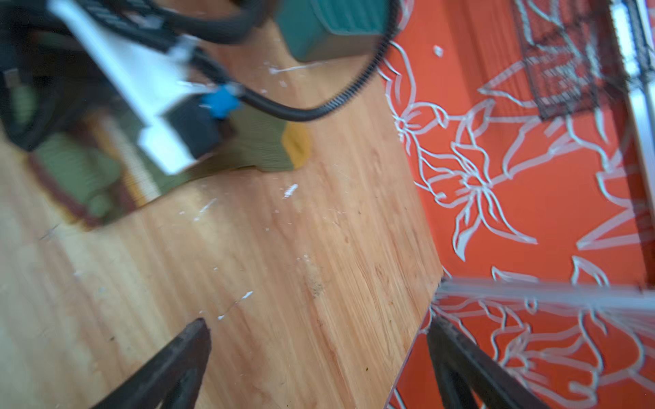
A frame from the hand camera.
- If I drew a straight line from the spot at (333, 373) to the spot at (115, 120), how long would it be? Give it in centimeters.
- The spot at (333, 373) and the spot at (115, 120) are 37.8 centimeters apart.
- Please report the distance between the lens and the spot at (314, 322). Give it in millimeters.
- Along the camera's viewing axis, the spot at (314, 322) is 316 millimeters out.
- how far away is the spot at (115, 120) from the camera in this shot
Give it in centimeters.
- In this image, the depth of the spot at (115, 120) is roughly 20.3 centimeters.
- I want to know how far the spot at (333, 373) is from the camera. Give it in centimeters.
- Along the camera's viewing axis, the spot at (333, 373) is 32.4 centimeters out.
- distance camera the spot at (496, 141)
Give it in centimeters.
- The spot at (496, 141) appears at a camera distance of 51.7 centimeters.
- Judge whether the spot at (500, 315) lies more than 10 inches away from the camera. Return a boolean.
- True
